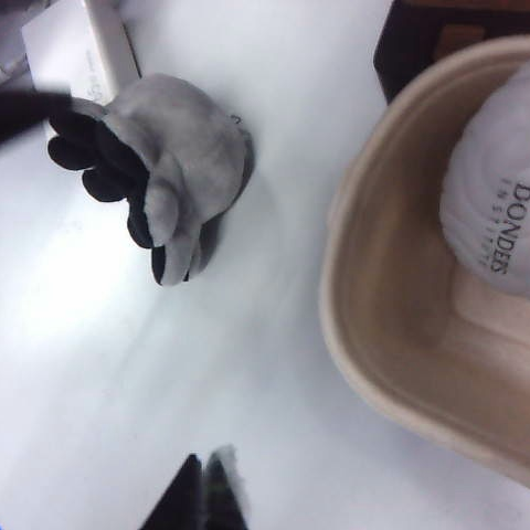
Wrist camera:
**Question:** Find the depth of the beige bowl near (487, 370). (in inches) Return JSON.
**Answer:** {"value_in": 6.9}

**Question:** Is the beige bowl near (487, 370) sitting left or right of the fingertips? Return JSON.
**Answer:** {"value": "right"}

